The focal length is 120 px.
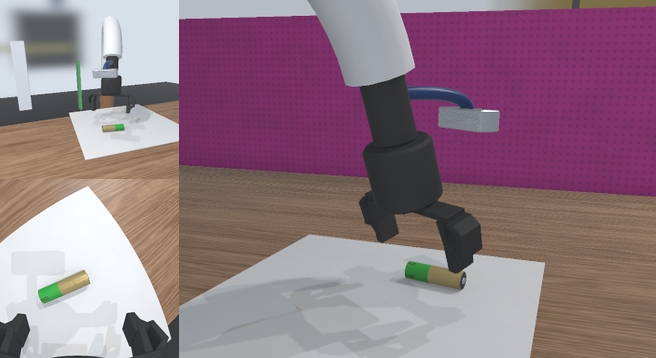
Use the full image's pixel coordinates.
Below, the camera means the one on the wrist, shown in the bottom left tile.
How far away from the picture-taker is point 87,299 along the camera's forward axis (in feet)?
0.590

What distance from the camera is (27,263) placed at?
0.168 m

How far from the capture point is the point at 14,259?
0.165 metres

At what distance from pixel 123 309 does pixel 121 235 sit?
115 mm

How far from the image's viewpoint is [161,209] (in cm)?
19.4

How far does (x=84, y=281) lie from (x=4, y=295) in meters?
0.132

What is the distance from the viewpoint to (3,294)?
0.163m

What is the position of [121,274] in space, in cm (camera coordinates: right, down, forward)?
(4.9, 0.9, 18.5)

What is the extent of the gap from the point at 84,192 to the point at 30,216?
0.095 metres

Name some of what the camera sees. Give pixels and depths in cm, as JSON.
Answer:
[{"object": "battery", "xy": [64, 286], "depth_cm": 15.5}]

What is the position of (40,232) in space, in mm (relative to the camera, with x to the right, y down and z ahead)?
(-71, -54, 169)

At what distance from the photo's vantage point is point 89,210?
0.177 m

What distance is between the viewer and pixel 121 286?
185mm

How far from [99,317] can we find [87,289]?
50 mm

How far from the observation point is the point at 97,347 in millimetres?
185
